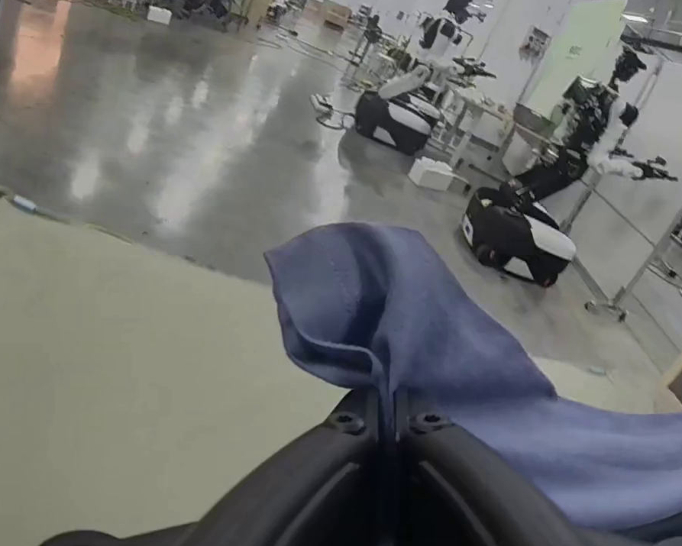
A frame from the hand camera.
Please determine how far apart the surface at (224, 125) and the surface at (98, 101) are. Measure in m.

roughly 0.849 m

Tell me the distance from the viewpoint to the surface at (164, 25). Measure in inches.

Estimated at 179.4 in.

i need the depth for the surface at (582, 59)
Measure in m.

Looks like 2.961 m.

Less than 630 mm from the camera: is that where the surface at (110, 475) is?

yes

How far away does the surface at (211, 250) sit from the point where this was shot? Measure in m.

Approximately 1.625 m.

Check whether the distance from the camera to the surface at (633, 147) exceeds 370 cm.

no

